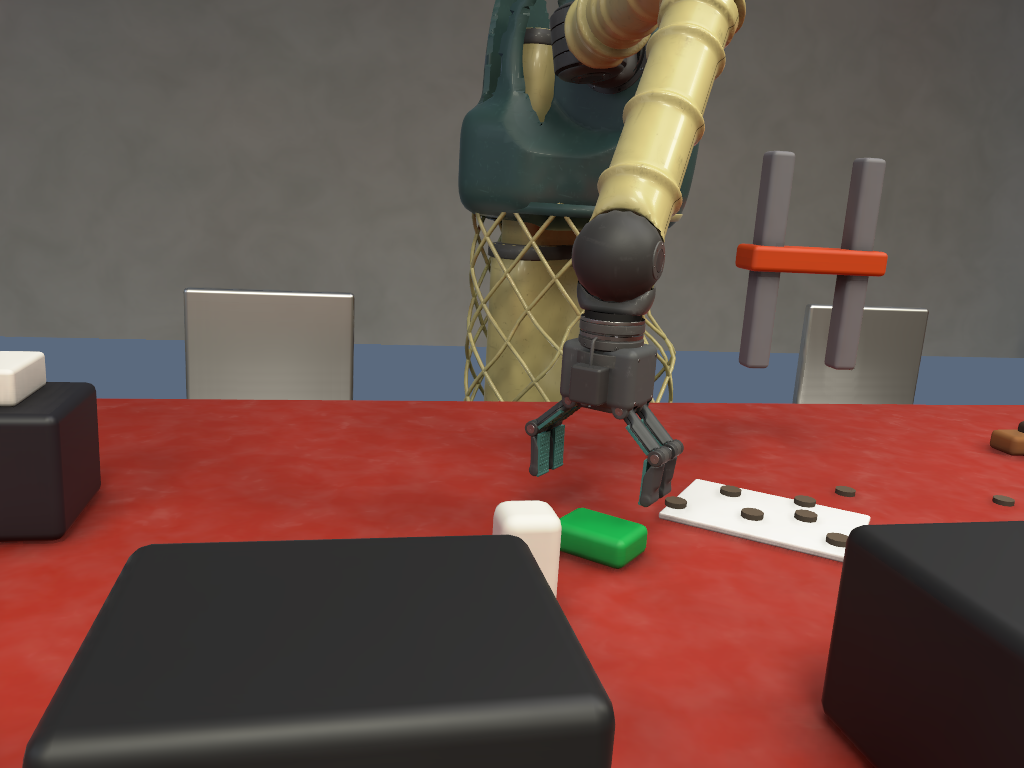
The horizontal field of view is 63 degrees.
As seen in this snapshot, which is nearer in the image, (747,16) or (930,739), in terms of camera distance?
(930,739)

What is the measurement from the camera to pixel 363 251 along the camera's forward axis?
18.497 feet

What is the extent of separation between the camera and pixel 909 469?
44.91 inches

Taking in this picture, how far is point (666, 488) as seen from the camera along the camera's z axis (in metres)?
0.828

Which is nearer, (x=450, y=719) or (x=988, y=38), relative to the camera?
(x=450, y=719)

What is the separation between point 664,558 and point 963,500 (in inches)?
18.20

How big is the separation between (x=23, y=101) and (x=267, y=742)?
5810 millimetres

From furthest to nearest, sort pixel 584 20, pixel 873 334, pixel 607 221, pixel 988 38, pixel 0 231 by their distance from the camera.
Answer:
pixel 988 38 → pixel 0 231 → pixel 873 334 → pixel 584 20 → pixel 607 221

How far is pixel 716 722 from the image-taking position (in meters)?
0.557

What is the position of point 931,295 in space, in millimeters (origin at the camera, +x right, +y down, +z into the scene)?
(3294, -695, 6596)

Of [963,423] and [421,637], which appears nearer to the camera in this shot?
[421,637]

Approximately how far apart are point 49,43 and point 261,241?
1.636 metres

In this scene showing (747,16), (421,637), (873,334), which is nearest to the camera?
(421,637)

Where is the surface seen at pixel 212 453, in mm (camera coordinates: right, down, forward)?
(-368, 85, 1033)

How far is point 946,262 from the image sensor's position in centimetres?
655.5

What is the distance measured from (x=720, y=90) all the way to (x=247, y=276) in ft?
11.446

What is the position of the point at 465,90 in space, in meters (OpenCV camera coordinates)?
(-0.306, -1.933, 5.533)

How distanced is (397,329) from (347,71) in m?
1.697

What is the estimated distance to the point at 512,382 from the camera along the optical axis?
5.972 feet

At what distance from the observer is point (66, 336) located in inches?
211.96

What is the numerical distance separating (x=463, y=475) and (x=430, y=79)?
4954 mm

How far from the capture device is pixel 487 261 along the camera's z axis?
1.897 meters

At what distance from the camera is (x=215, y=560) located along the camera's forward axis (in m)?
0.433
